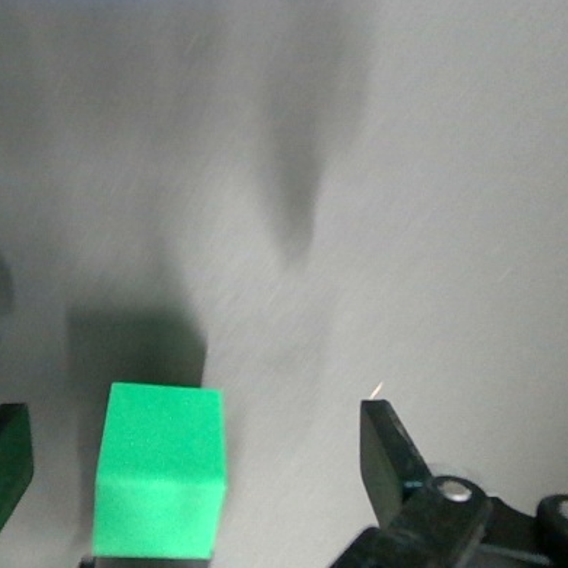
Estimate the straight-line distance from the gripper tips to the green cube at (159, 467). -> Around 0.6 in to the green cube at (159, 467).
